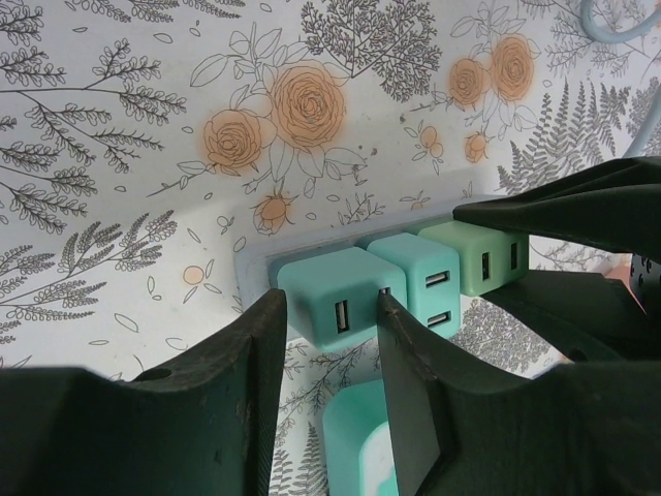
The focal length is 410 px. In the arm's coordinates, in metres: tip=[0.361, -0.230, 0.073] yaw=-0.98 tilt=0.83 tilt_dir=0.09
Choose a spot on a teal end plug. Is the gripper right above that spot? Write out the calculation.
Teal end plug: at (336, 296)
Going straight down, the gripper lands at: (329, 299)
Gap right in the picture ≈ -0.002 m
Gap up in the picture ≈ 0.004 m
Picture right, in the arm's axes = (cos(yaw), sin(yaw)) = (cos(-0.98), sin(-0.98)) = (0.557, -0.830)
Picture up, in the arm's axes = (-sin(yaw), cos(yaw)) = (0.830, 0.557)
Move = gap right · picture right + gap up · picture up = -0.002 · (0.557, -0.830) + 0.004 · (0.830, 0.557) = (0.002, 0.004) m
Target = tip + move = (0.361, -0.230) + (0.002, 0.004) = (0.363, -0.226) m
Length of the move = √(0.002² + 0.004²) = 0.004 m
Lined up (within 0.02 m)? 0.004 < 0.02, so yes
